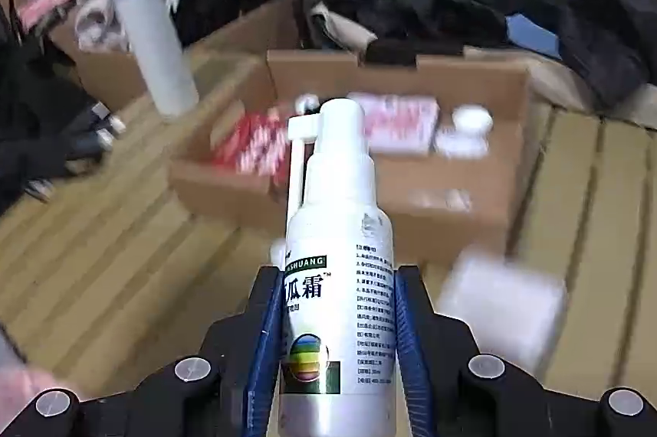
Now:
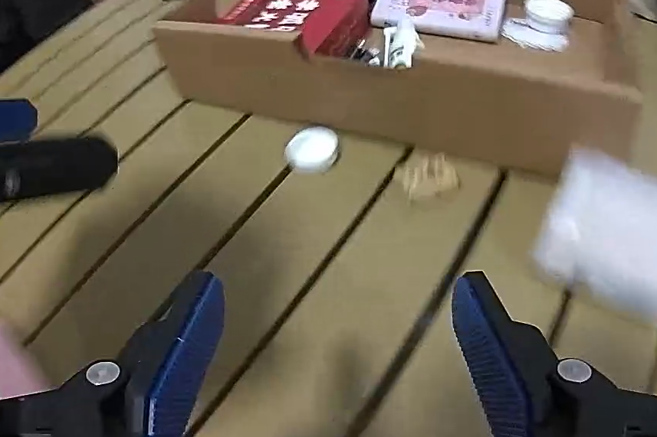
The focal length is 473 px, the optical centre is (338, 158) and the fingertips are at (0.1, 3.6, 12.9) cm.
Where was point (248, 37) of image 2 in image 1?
[236, 187]
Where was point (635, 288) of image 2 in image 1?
[507, 345]
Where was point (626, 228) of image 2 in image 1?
[499, 306]
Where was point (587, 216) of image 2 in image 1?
[470, 300]
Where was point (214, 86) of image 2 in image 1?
[214, 209]
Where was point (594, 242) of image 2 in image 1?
[475, 316]
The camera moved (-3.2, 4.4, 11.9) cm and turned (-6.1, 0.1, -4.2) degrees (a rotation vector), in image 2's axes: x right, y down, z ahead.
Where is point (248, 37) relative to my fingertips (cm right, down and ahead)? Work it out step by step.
Match in image 1: (236, 187)
Lens distortion: small
With the camera's turn undone = (236, 187) rotated by (6.1, -0.1, 4.2) degrees = (235, 129)
Shift in y = 129 - 37 = 92 px
Pixels from centre = 129 - 158 = -29 px
Depth = (focal length * move down - pixels from centre * move ahead) / shift = (473 * 4.4 - (-29) * 11.9) / 92 = (2081.2 - (-345.1)) / 92 = 2426.3 / 92 = 26.4 cm
Right of the camera ≈ -5.2 cm
Down from the camera ≈ -7.0 cm
Offset = (right, down, depth) - fingertips = (-5.2, -7.0, 26.4) - (0.1, 3.6, 12.9) = (-5.3, -10.6, 13.5) cm
Between the fingers? no
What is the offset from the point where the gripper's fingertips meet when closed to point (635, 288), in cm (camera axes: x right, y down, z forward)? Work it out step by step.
Match in image 1: (507, 345)
Lens distortion: too large to triangulate
Estimated depth ≈ 17.5 cm
Right of the camera ≈ 13.2 cm
Down from the camera ≈ 5.8 cm
Offset = (right, down, depth) - fingertips = (13.2, 5.8, 17.5) - (0.1, 3.6, 12.9) = (13.1, 2.2, 4.6) cm
Between the fingers? no
